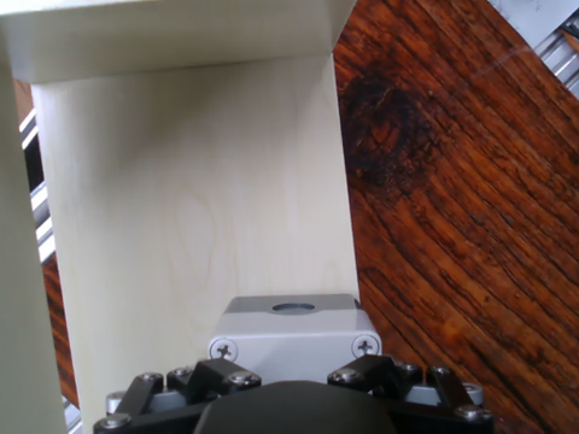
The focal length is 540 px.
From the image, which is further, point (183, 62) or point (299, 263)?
point (299, 263)

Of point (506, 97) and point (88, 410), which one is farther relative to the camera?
point (506, 97)

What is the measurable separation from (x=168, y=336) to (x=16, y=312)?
0.321 ft

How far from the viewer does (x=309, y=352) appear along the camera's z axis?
234mm

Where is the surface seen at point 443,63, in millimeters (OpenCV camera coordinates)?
(161, -161, 567)

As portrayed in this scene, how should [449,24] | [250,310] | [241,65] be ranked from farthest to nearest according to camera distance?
1. [449,24]
2. [241,65]
3. [250,310]

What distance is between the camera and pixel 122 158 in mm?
307

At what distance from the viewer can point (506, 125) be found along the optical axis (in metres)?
0.575

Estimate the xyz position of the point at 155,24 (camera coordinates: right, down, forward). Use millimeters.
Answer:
(-53, -76, 216)

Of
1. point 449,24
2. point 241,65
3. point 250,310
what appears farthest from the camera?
point 449,24

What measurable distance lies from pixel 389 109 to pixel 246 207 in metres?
0.309

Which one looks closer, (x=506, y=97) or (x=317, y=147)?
(x=317, y=147)

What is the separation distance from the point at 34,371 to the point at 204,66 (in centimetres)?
17.6

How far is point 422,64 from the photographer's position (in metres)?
0.567

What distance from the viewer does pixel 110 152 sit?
307 millimetres

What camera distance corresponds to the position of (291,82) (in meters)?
0.307

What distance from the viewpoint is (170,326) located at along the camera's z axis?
0.316 metres

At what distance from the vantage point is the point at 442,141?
1.885 ft

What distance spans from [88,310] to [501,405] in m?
0.475

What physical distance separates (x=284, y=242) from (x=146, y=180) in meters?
0.085

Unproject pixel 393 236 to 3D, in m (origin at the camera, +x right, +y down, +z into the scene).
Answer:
(0.112, 0.021, 0.582)

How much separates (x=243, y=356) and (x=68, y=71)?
6.66 inches

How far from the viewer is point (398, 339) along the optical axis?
590mm
